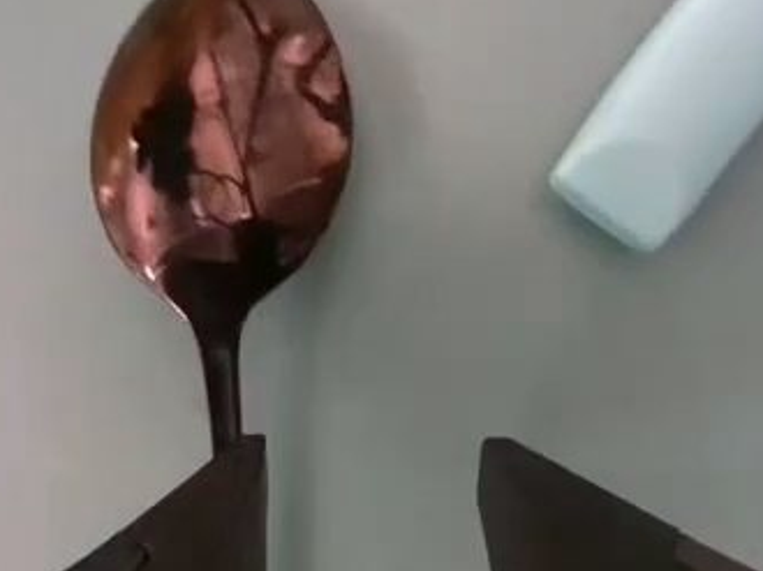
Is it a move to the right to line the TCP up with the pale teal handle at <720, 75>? yes
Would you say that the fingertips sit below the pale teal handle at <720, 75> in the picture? Yes.
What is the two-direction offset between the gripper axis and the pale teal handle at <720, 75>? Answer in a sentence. To center the pale teal handle at <720, 75> on the tool axis, the gripper moves 4.8 centimetres to the right and 5.4 centimetres up.
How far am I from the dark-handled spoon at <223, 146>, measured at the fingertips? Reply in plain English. Straight-line range from the fingertips to the dark-handled spoon at <223, 146>: 5.2 centimetres.
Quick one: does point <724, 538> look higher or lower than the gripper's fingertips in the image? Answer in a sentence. In the image, point <724, 538> appears lower than the gripper's fingertips.
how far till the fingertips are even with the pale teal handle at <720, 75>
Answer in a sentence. Only counting the approach direction, the pale teal handle at <720, 75> is forward of the fingertip plane by 1.5 centimetres.
